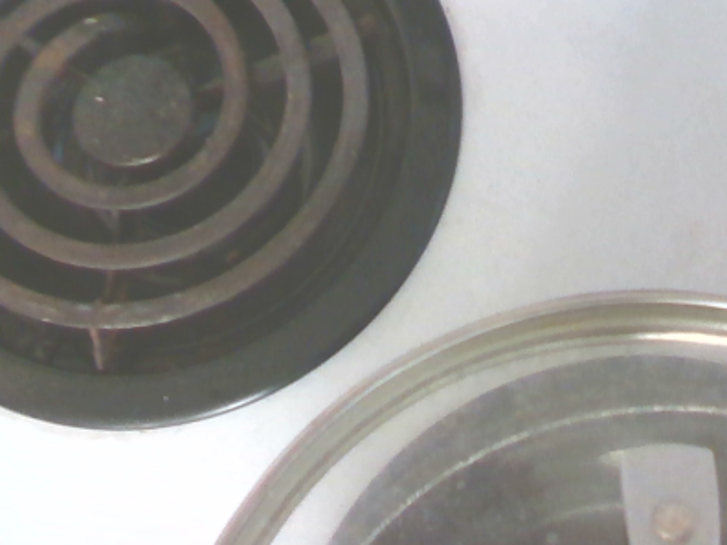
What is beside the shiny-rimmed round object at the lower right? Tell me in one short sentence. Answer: A spiral coil burner with a dark surround is next to it.
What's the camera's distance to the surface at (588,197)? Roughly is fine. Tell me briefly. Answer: Close to 32 centimetres.
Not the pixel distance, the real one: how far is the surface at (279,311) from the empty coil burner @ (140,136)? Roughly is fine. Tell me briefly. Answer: roughly 7 centimetres
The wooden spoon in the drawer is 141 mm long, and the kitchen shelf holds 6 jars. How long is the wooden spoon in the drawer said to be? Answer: 141 mm long
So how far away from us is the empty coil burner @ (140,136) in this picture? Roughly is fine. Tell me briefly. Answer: Around 34 centimetres.
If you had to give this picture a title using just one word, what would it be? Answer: Stovetop
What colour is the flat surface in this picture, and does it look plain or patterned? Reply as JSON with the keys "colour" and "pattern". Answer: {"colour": "white", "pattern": "plain"}
